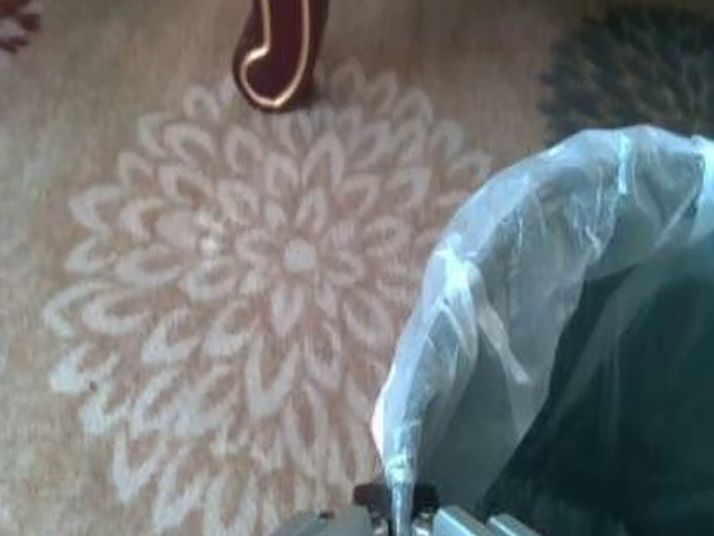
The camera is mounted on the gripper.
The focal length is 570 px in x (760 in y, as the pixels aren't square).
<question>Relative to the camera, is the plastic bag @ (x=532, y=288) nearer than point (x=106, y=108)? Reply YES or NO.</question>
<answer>YES</answer>
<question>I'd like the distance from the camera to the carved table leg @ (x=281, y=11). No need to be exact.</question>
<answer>55cm</answer>
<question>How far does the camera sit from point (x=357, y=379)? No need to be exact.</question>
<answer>48cm</answer>
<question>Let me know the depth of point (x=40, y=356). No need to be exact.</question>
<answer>48cm</answer>
